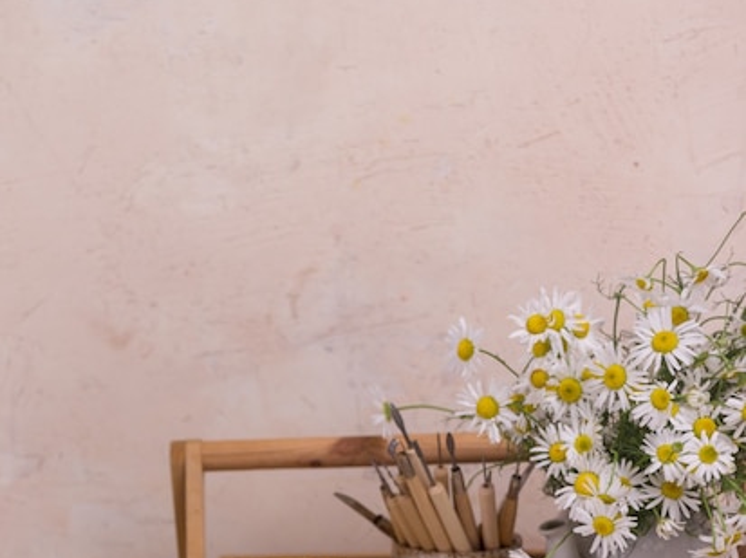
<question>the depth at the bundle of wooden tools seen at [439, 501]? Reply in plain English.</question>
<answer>1.4 metres or so.</answer>
